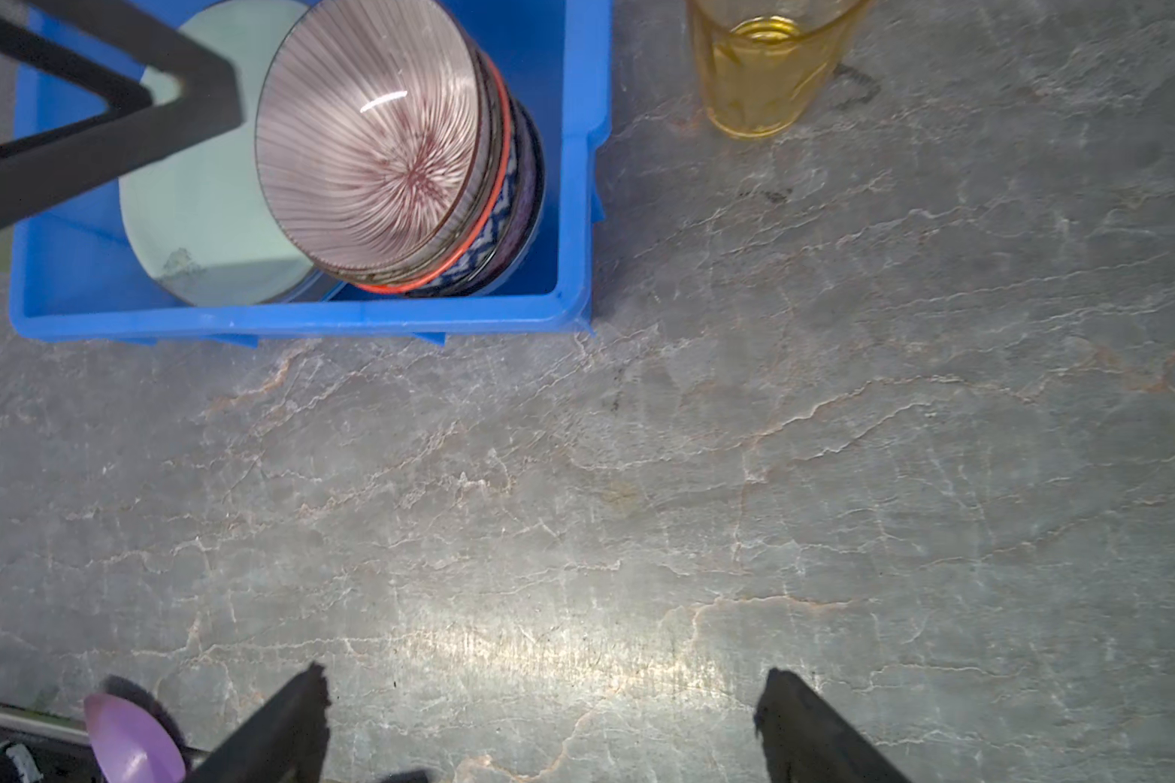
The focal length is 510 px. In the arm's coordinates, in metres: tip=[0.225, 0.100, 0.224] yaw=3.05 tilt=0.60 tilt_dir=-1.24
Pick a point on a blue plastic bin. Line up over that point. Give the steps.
Blue plastic bin: pixel (81, 288)
Spot straight below the gripper: (636, 529)
Error right in the image: about -0.360 m
Error up in the image: about 0.148 m
Image right, in the arm's axes = (cos(yaw), sin(yaw)) = (cos(3.05), sin(3.05)) = (-0.996, 0.091)
Image up, in the arm's axes = (-sin(yaw), cos(yaw)) = (-0.091, -0.996)
Move = error right * image right + error up * image up = -0.360 * (-0.996, 0.091) + 0.148 * (-0.091, -0.996) = (0.345, -0.180) m
Goal = tip + move = (0.225, 0.100) + (0.345, -0.180) = (0.570, -0.080) m
Distance to move = sqrt(0.345^2 + (-0.180)^2) = 0.389 m
Lined up before moving (within 0.02 m)? 0.389 >= 0.02, so no
